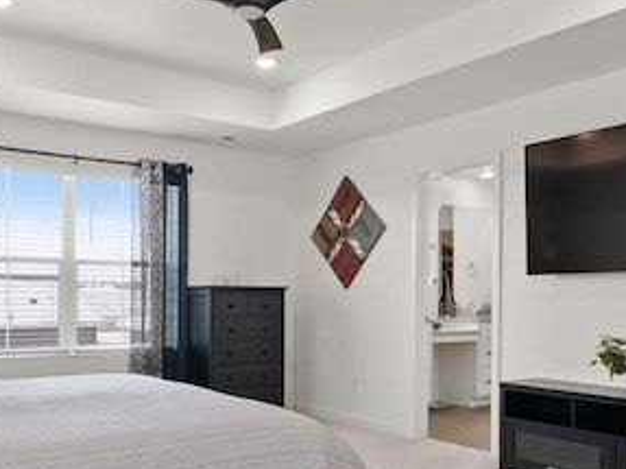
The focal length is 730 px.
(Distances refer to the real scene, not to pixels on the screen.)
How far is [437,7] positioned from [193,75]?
6.59ft

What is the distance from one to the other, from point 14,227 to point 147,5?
219 centimetres

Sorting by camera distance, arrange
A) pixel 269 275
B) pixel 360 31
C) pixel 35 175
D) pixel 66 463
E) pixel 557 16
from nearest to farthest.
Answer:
pixel 66 463, pixel 557 16, pixel 360 31, pixel 35 175, pixel 269 275

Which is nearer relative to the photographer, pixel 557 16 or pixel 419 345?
pixel 557 16

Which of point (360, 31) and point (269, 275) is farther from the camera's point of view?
point (269, 275)

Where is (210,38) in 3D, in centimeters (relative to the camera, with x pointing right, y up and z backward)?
(-65, 122, -468)

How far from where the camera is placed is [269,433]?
265cm

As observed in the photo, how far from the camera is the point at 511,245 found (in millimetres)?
5032

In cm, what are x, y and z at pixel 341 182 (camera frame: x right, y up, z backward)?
(25, 45, -653)

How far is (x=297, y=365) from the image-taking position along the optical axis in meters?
6.89

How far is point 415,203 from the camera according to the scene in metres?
5.79

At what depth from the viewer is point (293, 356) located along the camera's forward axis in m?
6.93

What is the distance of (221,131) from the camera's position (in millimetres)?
5937

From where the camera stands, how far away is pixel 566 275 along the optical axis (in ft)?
15.4

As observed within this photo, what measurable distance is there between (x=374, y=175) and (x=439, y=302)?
200 centimetres

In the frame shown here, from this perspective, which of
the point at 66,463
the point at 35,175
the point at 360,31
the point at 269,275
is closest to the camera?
the point at 66,463

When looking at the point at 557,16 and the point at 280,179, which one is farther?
the point at 280,179

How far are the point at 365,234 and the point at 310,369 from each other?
56.9 inches

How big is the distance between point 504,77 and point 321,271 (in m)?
2.74

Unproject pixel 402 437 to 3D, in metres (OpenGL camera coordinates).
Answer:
(0.70, -1.61, -5.63)

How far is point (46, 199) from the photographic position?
5.62 meters

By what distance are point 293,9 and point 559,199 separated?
201cm

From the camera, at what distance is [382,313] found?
6.04 meters
